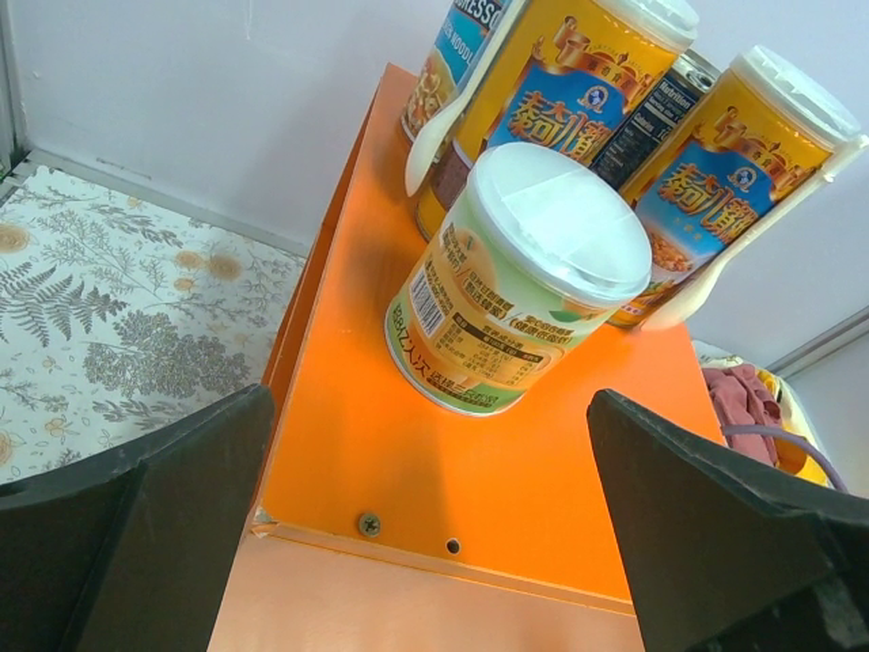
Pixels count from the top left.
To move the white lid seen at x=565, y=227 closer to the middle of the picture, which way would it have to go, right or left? left
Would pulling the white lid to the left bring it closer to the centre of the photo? yes
